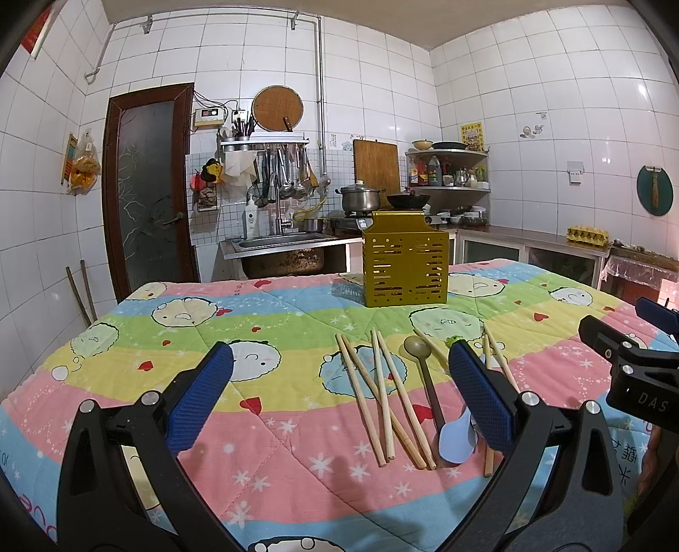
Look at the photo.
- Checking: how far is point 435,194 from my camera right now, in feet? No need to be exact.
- 7 feet
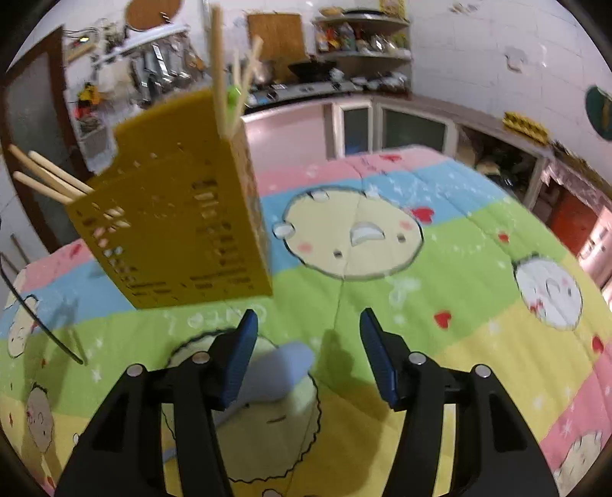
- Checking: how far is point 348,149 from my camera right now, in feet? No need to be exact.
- 4 feet
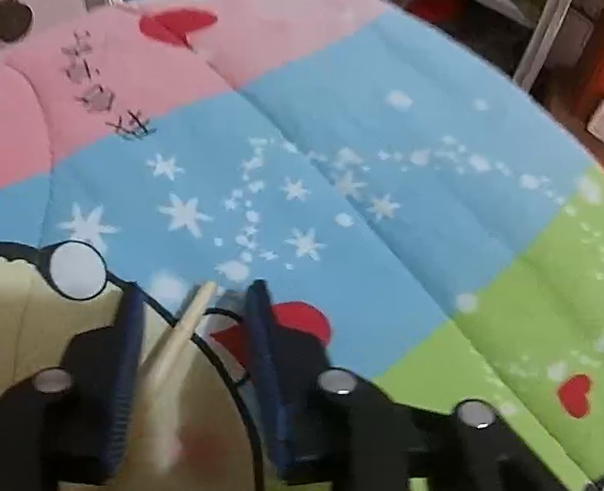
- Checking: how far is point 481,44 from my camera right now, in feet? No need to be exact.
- 4 feet
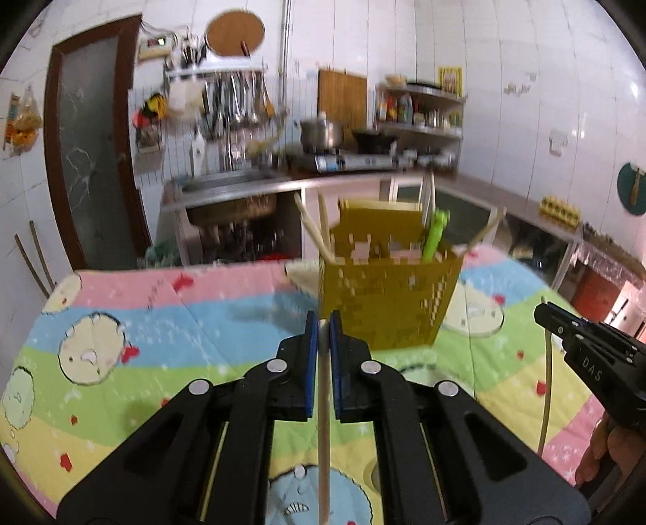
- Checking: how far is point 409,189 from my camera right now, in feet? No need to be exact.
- 5 feet
